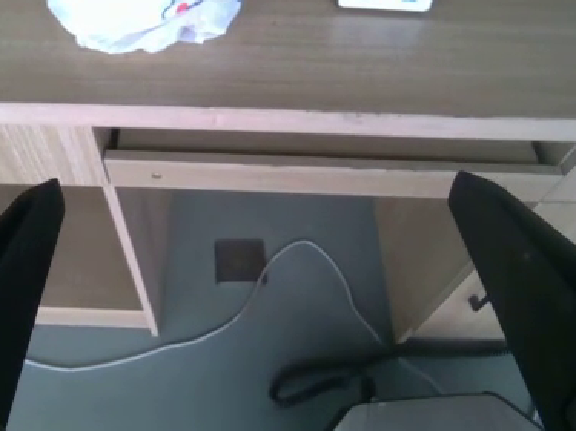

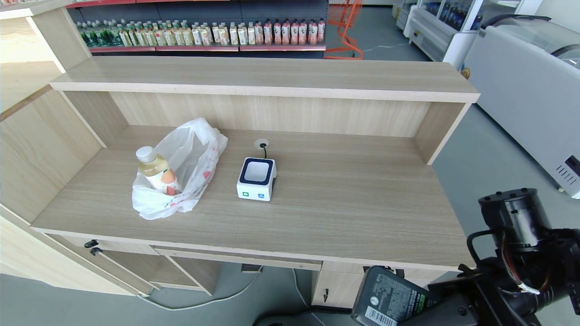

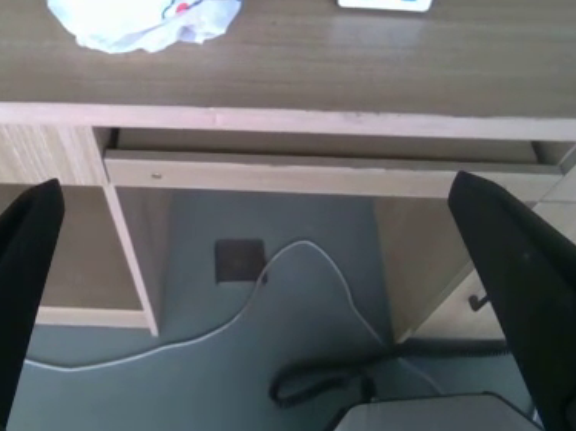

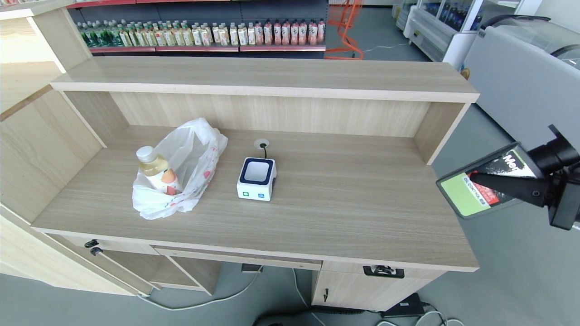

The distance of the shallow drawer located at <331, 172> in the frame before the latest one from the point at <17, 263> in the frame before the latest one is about 0.498 metres.
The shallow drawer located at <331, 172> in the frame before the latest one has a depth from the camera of 0.581 metres.
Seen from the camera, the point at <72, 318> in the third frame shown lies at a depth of 1.008 metres.
